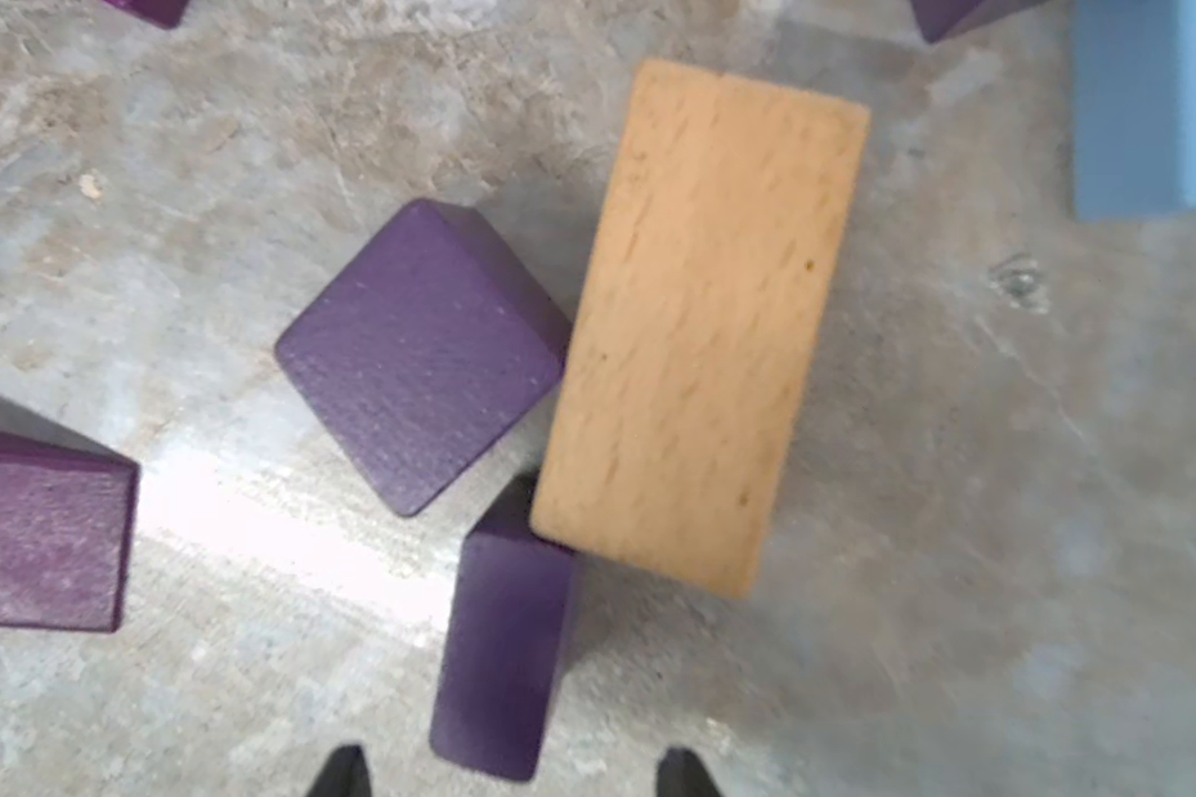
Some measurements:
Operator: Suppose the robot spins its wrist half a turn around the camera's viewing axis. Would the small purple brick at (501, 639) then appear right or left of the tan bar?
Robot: right
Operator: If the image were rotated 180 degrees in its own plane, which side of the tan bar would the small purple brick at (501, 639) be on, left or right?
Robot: right
